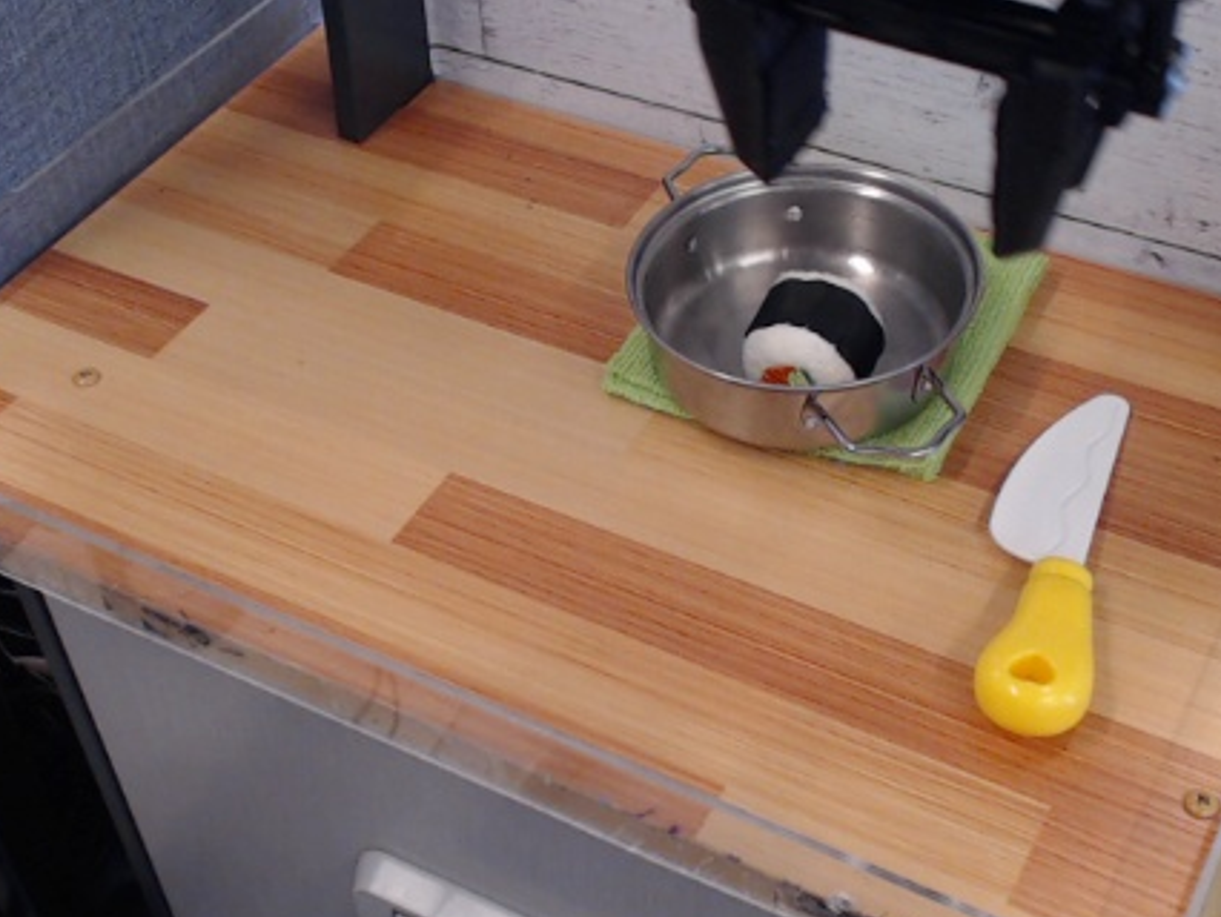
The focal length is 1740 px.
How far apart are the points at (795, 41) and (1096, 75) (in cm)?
6.9
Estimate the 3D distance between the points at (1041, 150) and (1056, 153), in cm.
0.3
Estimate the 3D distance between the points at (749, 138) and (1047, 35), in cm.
7.2
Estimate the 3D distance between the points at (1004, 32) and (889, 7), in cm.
2.3
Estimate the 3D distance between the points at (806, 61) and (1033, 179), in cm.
6.2
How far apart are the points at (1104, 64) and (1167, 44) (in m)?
0.012
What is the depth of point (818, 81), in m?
0.367
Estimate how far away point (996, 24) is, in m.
0.314
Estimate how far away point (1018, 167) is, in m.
0.321
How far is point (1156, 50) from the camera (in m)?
0.301
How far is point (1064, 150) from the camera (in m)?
0.312
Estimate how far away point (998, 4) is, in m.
0.317
